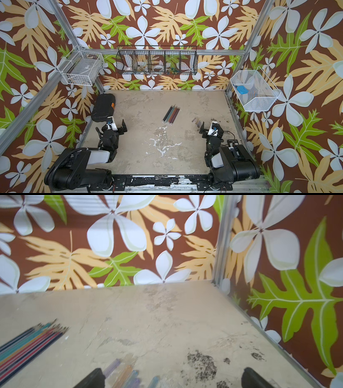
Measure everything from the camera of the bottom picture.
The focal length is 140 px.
- lateral correction for the pencils at (11, 357): left
- jaw alignment to the translucent caps at (126, 386): left 7 centimeters; down 12 centimeters
- axial distance tip to the pencils at (11, 357): 11 centimeters
- forward gap from the jaw tips along the gripper's axis to the translucent caps at (126, 386): 7 centimeters
